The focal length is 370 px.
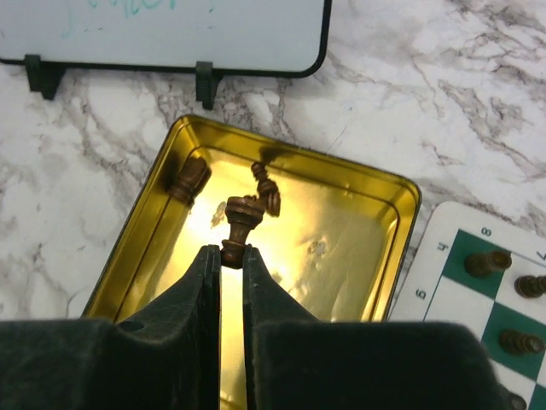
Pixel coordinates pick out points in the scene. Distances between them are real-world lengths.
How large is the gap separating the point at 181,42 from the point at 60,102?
13.2 centimetres

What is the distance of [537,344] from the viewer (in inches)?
8.96

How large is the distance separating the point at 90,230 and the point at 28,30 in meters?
0.176

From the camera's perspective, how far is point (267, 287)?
0.323 ft

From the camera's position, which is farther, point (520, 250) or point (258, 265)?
point (520, 250)

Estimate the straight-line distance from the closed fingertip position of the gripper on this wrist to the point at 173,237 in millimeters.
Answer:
146

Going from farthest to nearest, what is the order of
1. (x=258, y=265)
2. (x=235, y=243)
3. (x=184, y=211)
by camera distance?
(x=184, y=211)
(x=235, y=243)
(x=258, y=265)

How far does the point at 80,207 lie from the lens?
0.293 meters

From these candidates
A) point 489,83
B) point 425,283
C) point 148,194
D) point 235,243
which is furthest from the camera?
point 489,83

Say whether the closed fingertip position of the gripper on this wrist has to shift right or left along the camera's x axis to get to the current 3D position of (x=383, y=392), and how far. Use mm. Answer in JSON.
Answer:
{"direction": "right", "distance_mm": 25}

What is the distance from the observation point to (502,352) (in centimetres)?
25.0

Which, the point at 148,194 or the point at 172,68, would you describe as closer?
the point at 148,194

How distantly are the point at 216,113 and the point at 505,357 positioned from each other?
0.275 metres

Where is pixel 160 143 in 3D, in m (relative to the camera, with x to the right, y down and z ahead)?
(-0.095, -0.052, 0.308)

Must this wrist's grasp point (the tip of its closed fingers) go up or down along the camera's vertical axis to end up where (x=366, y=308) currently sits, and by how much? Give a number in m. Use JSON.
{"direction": "down", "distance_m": 0.052}

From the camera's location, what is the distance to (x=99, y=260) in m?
0.279

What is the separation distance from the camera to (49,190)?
299 millimetres

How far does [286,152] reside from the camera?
0.855 feet

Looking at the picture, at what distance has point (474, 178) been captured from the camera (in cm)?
28.7

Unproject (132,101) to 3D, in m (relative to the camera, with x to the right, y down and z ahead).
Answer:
(-0.125, -0.092, 0.321)

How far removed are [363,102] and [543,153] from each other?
0.452 ft

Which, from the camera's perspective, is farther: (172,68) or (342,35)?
(342,35)

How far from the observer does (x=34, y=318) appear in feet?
0.880

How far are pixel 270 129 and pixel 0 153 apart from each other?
24.2cm

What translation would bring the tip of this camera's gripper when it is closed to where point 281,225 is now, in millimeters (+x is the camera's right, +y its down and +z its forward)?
(22, -5, 132)

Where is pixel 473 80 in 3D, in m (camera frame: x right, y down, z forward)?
(0.163, -0.101, 0.313)

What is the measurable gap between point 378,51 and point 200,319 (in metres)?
0.311
